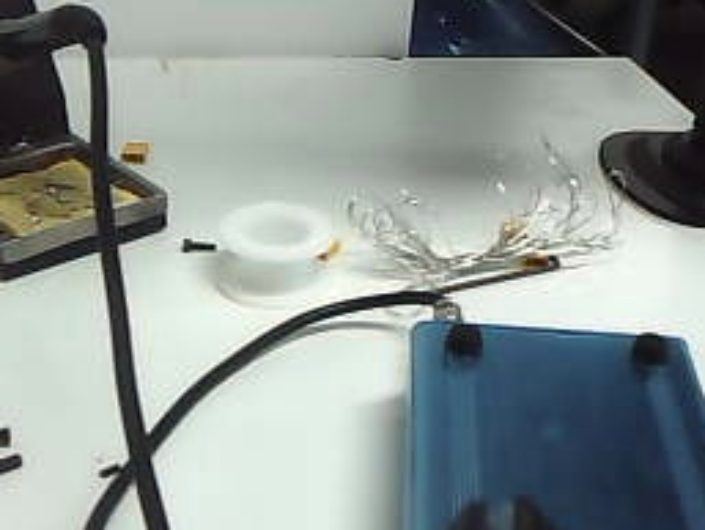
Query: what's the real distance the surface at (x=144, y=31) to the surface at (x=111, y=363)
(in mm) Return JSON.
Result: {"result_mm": 292}
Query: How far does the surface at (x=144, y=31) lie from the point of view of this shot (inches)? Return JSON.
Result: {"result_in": 26.5}
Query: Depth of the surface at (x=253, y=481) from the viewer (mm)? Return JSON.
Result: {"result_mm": 379}
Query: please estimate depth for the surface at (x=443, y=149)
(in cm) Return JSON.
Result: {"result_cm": 61.0}
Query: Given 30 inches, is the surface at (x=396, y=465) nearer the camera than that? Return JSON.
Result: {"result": true}
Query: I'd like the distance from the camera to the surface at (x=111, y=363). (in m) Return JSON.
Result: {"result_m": 0.430}
